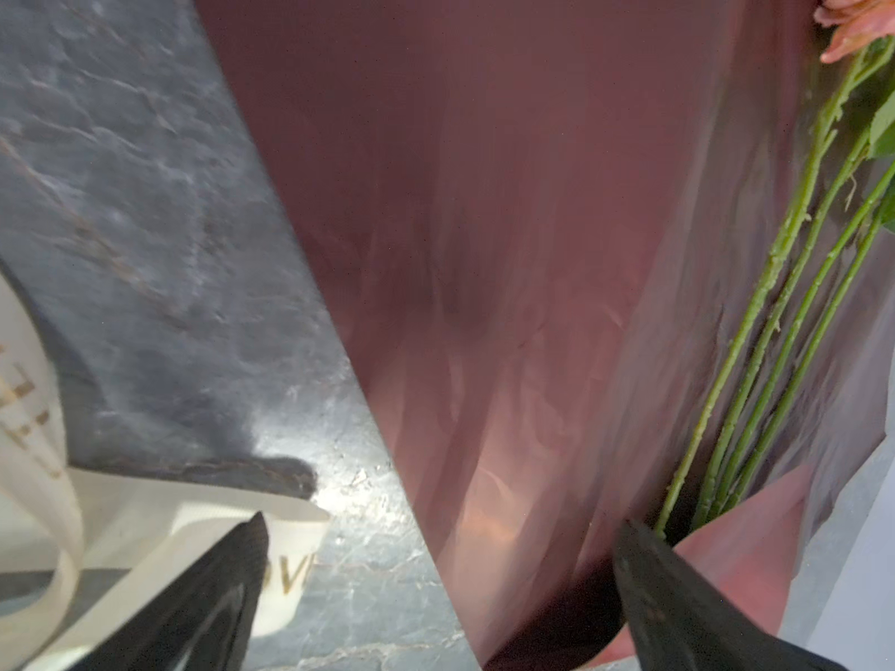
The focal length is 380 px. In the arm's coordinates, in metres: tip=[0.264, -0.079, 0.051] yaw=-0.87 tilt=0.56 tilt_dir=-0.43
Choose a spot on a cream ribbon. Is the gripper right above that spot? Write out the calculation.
Cream ribbon: pixel (146, 532)
Where the gripper would land: (366, 460)
Error right in the image: about -0.062 m
Error up in the image: about -0.002 m
Image right, in the arm's axes = (cos(yaw), sin(yaw)) = (cos(-0.87), sin(-0.87)) = (0.645, -0.764)
Image up, in the arm's axes = (-sin(yaw), cos(yaw)) = (0.764, 0.645)
Move = error right * image right + error up * image up = -0.062 * (0.645, -0.764) + (-0.002) * (0.764, 0.645) = (-0.042, 0.046) m
Goal = tip + move = (0.264, -0.079) + (-0.042, 0.046) = (0.222, -0.033) m
Distance to move = sqrt((-0.042)^2 + 0.046^2) = 0.062 m
Lined up (within 0.02 m)? 0.062 >= 0.02, so no
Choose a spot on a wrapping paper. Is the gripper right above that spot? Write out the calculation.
Wrapping paper: pixel (533, 169)
Where the gripper would land: (366, 460)
Error right in the image: about 0.066 m
Error up in the image: about 0.092 m
Image right, in the arm's axes = (cos(yaw), sin(yaw)) = (cos(-0.87), sin(-0.87)) = (0.645, -0.764)
Image up, in the arm's axes = (-sin(yaw), cos(yaw)) = (0.764, 0.645)
Move = error right * image right + error up * image up = 0.066 * (0.645, -0.764) + 0.092 * (0.764, 0.645) = (0.113, 0.009) m
Goal = tip + move = (0.264, -0.079) + (0.113, 0.009) = (0.377, -0.070) m
Distance to move = sqrt(0.113^2 + 0.009^2) = 0.113 m
Lined up (within 0.02 m)? 0.113 >= 0.02, so no
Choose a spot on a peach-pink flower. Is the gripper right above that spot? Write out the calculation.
Peach-pink flower: pixel (862, 22)
Where the gripper would land: (366, 460)
Error right in the image: about 0.254 m
Error up in the image: about 0.166 m
Image right, in the arm's axes = (cos(yaw), sin(yaw)) = (cos(-0.87), sin(-0.87)) = (0.645, -0.764)
Image up, in the arm's axes = (-sin(yaw), cos(yaw)) = (0.764, 0.645)
Move = error right * image right + error up * image up = 0.254 * (0.645, -0.764) + 0.166 * (0.764, 0.645) = (0.291, -0.087) m
Goal = tip + move = (0.264, -0.079) + (0.291, -0.087) = (0.555, -0.166) m
Distance to move = sqrt(0.291^2 + (-0.087)^2) = 0.304 m
Lined up (within 0.02 m)? 0.304 >= 0.02, so no
